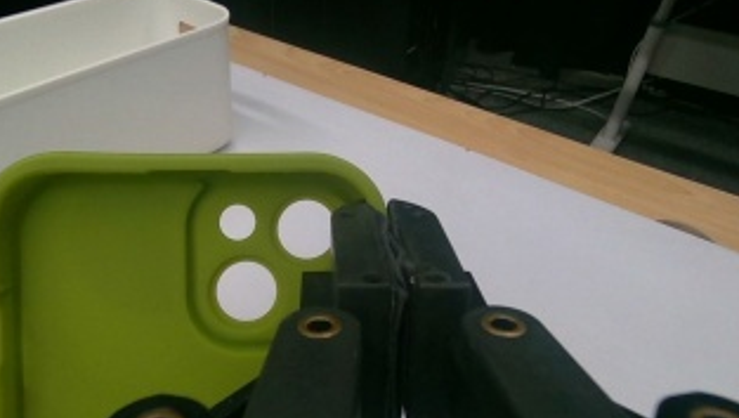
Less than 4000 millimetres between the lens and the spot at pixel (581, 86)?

yes

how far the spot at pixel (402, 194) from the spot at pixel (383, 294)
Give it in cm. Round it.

Around 28 centimetres, point to point.

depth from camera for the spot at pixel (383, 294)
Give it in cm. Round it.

I'd estimate 7 centimetres.

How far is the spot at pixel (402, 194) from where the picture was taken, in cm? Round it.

Roughly 34 centimetres.

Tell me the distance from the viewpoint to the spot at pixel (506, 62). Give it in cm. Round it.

Close to 211 centimetres.

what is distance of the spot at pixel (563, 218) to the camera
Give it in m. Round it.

About 0.34 metres.

